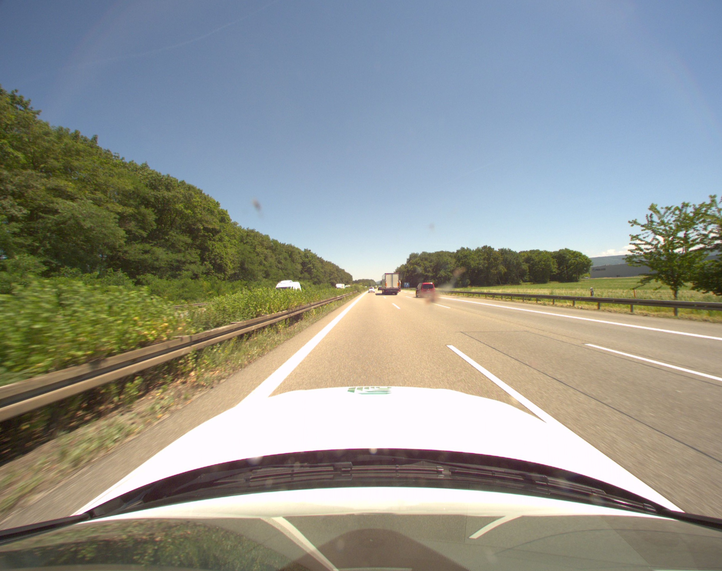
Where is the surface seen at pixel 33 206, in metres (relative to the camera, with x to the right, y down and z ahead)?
(-32.73, -7.50, 26.61)

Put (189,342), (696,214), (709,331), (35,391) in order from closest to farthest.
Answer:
1. (35,391)
2. (189,342)
3. (709,331)
4. (696,214)

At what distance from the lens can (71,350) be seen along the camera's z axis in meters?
2.92

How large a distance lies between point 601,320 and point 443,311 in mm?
6915

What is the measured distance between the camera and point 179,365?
457cm

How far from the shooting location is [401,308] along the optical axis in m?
18.9

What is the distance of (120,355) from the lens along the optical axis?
338 cm

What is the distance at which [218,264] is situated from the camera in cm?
5455

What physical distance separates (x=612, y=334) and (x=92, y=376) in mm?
11358

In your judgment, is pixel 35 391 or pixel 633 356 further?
pixel 633 356

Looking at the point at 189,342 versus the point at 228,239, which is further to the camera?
the point at 228,239

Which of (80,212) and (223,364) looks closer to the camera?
(223,364)

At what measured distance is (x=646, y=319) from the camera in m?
10.8

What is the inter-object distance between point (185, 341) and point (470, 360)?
17.2 ft

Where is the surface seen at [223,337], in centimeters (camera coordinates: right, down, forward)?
(-303, 112, 574)

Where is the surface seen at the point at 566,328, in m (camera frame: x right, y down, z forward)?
(6.79, 1.49, 9.12)

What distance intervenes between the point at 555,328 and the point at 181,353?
10.8 m

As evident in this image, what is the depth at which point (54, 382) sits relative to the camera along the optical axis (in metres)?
2.70

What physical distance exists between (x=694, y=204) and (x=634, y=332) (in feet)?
50.5

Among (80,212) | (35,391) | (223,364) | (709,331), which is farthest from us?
(80,212)

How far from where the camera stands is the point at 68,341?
9.40ft

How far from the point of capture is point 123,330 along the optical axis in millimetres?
3278

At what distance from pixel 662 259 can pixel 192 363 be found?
967 inches
